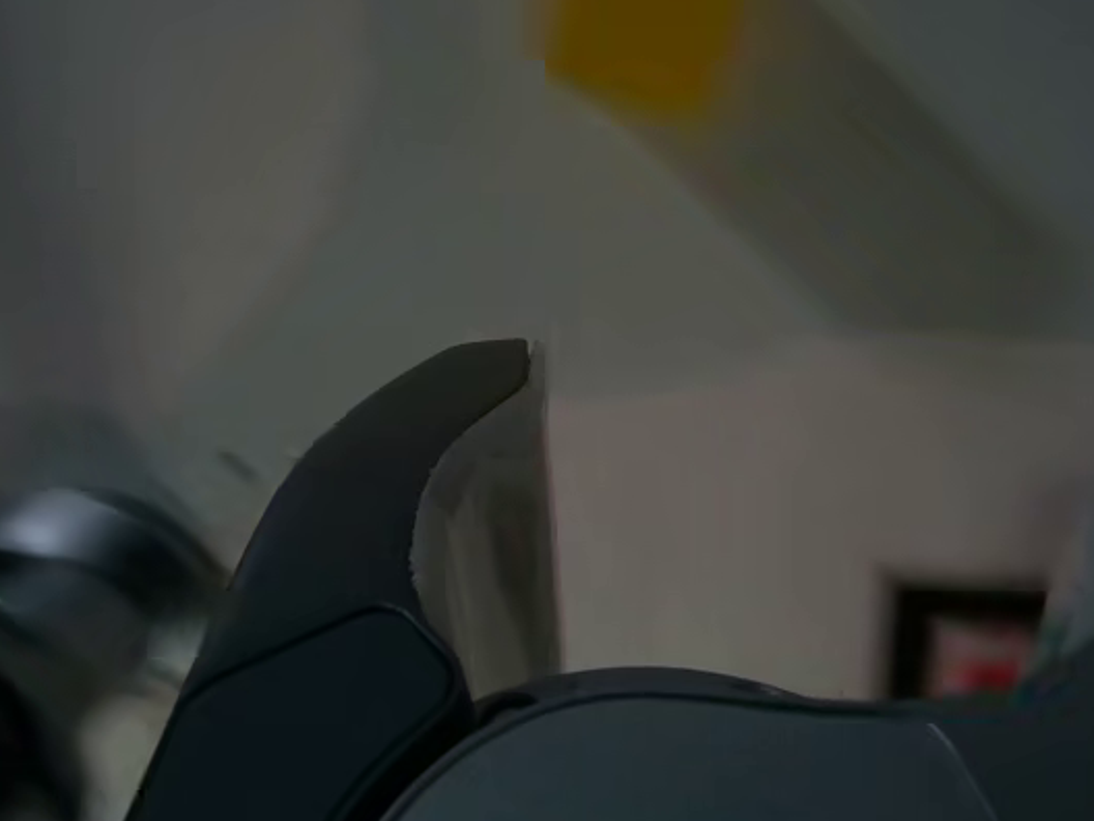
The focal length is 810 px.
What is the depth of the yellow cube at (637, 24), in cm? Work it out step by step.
True size ~ 5.3 cm
Edges: (543, 24), (742, 24)
Size in pixels = 742 - 543 = 199 px
Distance = focal length * true size / size in pixels = 810 * 5.3 / 199 = 21.6 cm
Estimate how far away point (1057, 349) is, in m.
0.22
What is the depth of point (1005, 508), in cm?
23.7
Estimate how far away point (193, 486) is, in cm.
32.4
